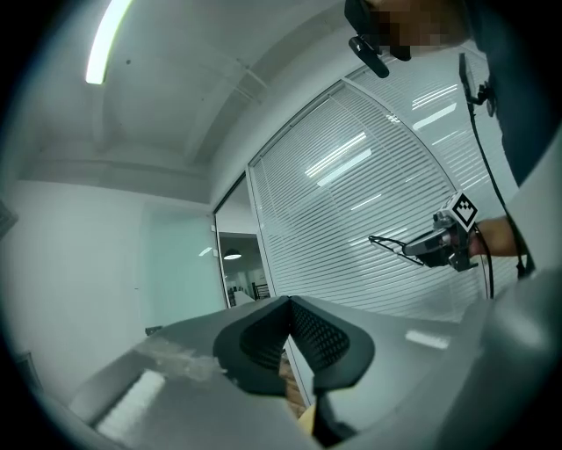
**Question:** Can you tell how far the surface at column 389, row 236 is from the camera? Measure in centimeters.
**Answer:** 50.1 cm.

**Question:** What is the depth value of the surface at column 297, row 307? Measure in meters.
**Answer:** 0.083 m.

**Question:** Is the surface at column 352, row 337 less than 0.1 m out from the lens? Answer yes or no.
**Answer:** Yes.

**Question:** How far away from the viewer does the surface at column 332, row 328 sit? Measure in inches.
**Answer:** 2.1 in.

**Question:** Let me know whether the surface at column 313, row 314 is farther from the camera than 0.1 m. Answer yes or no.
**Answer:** No.

